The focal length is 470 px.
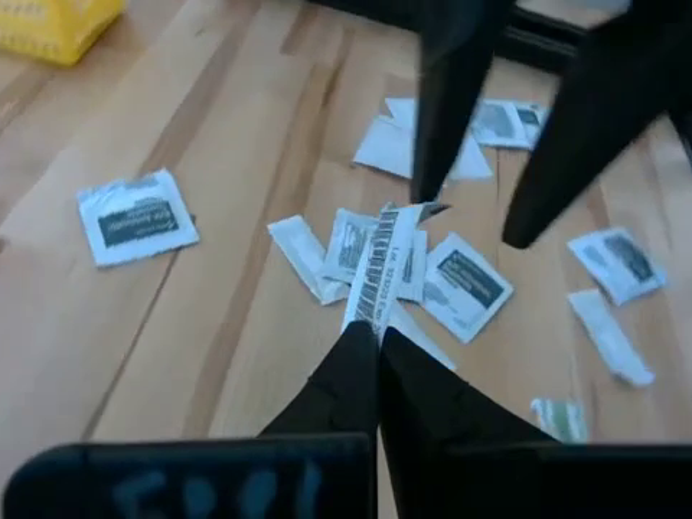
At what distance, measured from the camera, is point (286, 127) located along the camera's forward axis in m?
0.317

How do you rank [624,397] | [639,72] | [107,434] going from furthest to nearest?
[624,397]
[107,434]
[639,72]

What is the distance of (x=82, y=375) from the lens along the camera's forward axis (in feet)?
0.637

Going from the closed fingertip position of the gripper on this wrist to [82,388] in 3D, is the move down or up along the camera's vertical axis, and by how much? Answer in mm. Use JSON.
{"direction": "down", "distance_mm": 34}

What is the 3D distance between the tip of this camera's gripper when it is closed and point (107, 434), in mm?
136

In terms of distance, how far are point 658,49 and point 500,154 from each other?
0.826 ft

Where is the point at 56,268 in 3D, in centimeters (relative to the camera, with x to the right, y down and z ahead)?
(-13.8, 0.5, 22.0)

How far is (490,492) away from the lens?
0.152ft

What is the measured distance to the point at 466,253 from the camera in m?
0.282

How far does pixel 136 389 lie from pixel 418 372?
15.8 cm

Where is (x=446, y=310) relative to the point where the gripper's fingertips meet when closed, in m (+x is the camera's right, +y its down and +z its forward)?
(0.046, 0.008, 0.144)

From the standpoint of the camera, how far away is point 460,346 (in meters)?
0.243

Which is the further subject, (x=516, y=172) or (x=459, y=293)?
(x=516, y=172)

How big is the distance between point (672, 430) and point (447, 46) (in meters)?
0.241

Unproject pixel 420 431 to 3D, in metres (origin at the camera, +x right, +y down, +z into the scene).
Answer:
(0.011, 0.026, 0.069)

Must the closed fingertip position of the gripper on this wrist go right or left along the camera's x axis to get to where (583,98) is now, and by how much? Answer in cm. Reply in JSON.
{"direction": "right", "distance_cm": 5.3}

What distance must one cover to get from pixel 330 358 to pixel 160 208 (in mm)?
197

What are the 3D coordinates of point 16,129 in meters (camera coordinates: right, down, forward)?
(-0.191, -0.076, 0.265)

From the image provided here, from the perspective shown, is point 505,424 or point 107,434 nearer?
point 505,424

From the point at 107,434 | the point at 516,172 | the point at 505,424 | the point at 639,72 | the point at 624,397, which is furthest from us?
the point at 516,172

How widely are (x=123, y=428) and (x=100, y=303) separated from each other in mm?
61

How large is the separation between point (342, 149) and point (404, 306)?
124 millimetres

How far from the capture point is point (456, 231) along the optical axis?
0.961ft

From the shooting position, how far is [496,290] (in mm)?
269

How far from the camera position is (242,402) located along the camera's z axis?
0.202 meters

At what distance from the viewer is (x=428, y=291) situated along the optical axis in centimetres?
25.9

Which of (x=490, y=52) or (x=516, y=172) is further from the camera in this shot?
(x=516, y=172)
